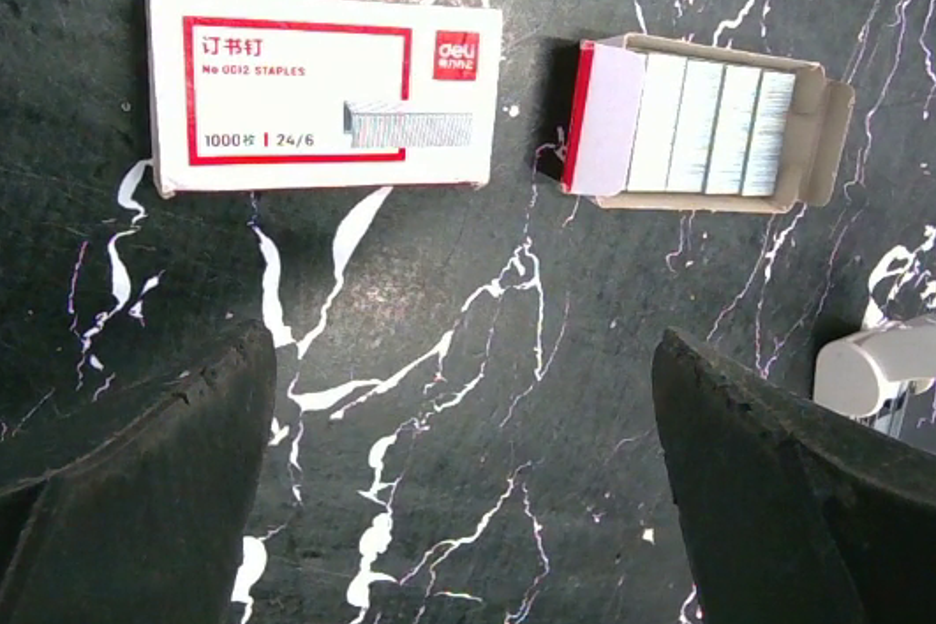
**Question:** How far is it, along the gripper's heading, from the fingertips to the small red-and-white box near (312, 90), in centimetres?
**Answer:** 3.5

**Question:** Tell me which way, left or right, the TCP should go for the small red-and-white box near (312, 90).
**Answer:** left

